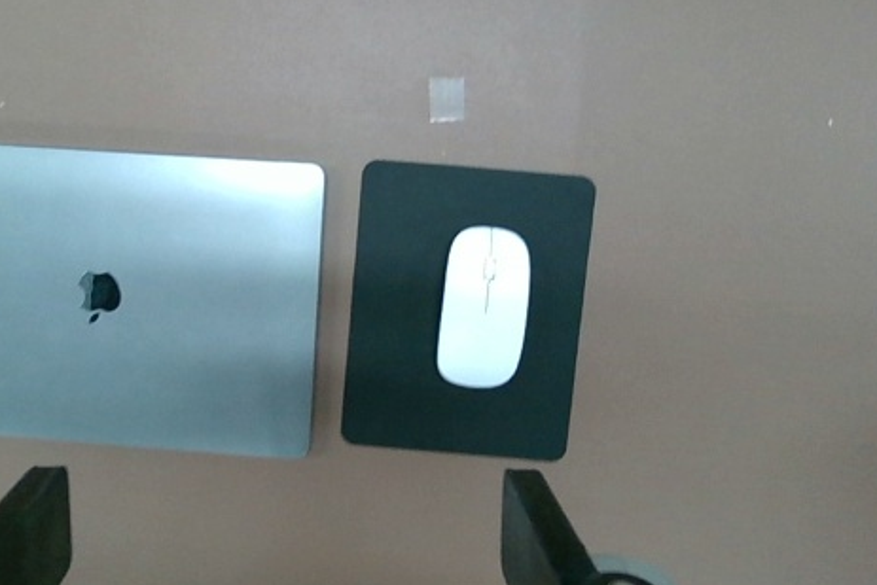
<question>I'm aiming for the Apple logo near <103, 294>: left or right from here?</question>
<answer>left</answer>
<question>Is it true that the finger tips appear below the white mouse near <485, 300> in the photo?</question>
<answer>yes</answer>
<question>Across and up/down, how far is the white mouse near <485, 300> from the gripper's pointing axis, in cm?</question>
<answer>11.7 centimeters right and 3.3 centimeters down</answer>
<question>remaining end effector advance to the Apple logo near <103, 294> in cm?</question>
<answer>35.3 centimeters</answer>
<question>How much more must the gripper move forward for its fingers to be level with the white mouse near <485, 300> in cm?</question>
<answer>35.4 centimeters</answer>
